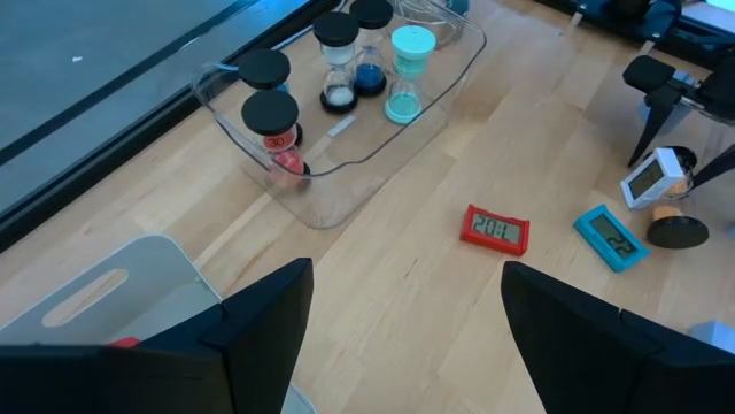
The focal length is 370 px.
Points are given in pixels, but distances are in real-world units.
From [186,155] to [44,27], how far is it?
212.6cm

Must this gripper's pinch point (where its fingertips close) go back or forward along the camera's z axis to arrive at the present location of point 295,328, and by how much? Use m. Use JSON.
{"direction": "back", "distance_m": 0.018}

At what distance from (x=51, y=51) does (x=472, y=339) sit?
89.28 inches

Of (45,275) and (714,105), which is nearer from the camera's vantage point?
(45,275)

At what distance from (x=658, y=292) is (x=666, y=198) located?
11.4 cm

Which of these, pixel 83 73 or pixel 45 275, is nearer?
pixel 45 275

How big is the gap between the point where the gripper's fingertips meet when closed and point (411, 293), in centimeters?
24.0

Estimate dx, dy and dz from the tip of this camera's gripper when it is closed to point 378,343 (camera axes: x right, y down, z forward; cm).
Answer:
(-0.4, 9.4, 20.7)

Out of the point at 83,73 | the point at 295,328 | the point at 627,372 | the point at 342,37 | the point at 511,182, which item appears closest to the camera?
the point at 627,372

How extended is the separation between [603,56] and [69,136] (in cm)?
181.6

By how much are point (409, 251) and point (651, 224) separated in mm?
251

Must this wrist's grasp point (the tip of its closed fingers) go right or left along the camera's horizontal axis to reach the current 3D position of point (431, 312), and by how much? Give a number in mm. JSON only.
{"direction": "right", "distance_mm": 44}

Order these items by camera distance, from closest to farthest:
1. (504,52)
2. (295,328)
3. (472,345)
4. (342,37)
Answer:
(295,328) < (472,345) < (342,37) < (504,52)

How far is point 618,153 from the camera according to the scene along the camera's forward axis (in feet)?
1.437

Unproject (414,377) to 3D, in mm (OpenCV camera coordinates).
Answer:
(35, 137, 304)

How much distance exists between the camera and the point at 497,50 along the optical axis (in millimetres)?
526

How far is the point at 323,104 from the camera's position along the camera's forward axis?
1.467 feet

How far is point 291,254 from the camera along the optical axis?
1.164ft

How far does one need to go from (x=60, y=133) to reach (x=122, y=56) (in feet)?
1.587

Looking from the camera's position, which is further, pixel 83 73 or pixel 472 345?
pixel 83 73

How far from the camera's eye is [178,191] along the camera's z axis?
0.384m

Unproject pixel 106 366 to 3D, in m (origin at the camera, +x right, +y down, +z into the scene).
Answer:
(-0.026, 0.015, 0.036)

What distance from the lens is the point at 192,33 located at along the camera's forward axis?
1833mm

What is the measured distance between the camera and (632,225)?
387 mm

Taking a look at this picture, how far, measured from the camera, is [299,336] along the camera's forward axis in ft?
0.311

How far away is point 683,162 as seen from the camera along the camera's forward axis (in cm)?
36.6

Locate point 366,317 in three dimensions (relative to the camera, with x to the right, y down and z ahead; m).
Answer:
(-0.003, 0.094, 0.327)
